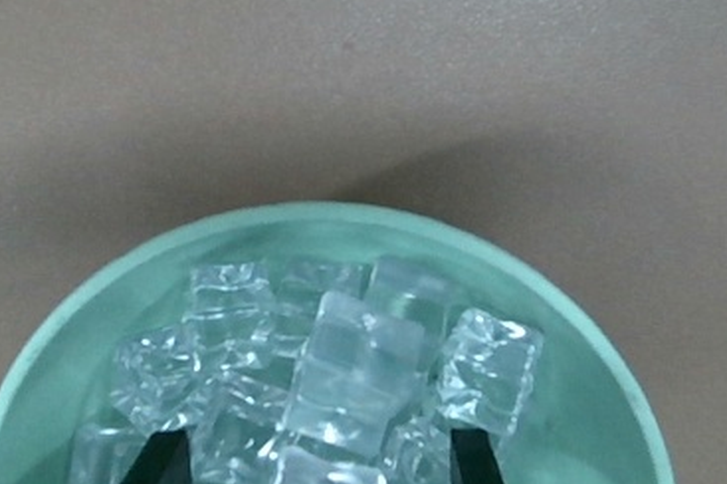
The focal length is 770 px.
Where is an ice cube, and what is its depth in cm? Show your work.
Location: (155, 363)
Edge pixels: (111, 379), (197, 379)
Size in the image = 197 - 111 = 86 px
Actual size ≈ 1.9 cm
Distance from the camera = focal length · actual size / size in the image = 770 · 1.9 / 86 = 17.0 cm
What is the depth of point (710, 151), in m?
0.19
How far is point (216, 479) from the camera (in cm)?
17.4
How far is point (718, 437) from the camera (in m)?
0.20
